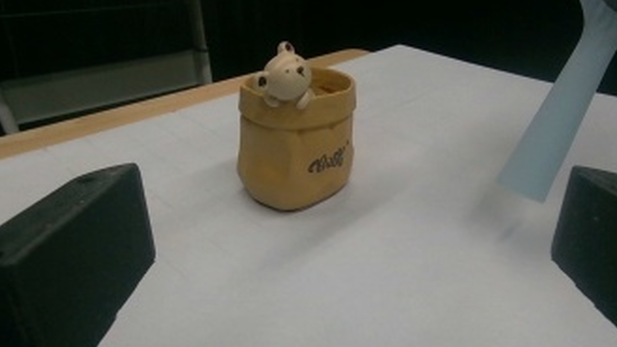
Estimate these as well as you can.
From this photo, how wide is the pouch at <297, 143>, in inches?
I'd say 2.9 in.

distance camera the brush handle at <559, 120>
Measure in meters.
Roughly 0.235 m from the viewpoint.

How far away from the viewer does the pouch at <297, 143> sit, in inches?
I'd say 9.9 in.

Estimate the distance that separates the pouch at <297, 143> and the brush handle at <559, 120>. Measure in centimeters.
About 15.5 cm.

